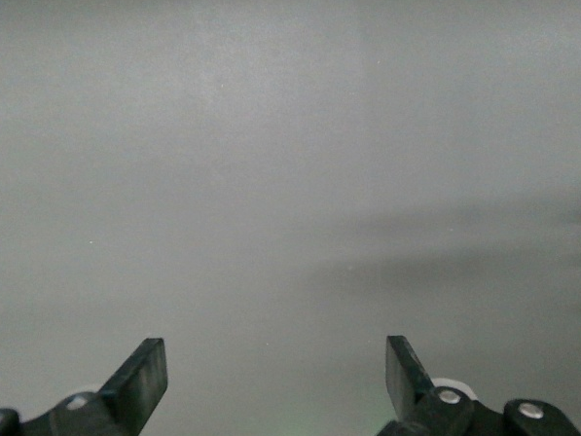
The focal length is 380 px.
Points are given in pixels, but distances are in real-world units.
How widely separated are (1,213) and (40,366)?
0.265 m

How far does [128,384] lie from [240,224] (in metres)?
0.447

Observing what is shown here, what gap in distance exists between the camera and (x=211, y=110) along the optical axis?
529 mm

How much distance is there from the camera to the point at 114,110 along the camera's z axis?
1.768 ft

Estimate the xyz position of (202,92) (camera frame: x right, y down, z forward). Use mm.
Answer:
(-121, -173, 525)

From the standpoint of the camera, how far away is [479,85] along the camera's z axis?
19.52 inches

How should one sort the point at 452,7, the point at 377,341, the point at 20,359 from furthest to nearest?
the point at 20,359 > the point at 377,341 > the point at 452,7

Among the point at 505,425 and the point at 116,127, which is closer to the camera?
the point at 505,425

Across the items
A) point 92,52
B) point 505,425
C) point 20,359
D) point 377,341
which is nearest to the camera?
point 505,425

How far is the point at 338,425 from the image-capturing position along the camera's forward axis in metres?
0.630

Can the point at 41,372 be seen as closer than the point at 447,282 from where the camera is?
No

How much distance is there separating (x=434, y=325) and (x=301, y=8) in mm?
496

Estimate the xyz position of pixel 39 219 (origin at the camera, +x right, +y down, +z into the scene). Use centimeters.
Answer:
(-38.5, 0.2, 58.5)

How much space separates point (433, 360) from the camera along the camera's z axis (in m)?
0.591

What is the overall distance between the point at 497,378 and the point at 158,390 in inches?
24.31

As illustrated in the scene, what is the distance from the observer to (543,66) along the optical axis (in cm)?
48.5

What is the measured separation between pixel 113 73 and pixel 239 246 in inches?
11.84

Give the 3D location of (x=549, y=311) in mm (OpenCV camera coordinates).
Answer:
(395, 143, 560)

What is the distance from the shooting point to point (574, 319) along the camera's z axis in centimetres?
56.0

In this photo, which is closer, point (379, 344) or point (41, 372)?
point (379, 344)

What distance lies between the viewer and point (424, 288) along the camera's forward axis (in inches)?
22.26

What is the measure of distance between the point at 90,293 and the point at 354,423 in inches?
19.03

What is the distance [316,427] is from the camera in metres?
0.634
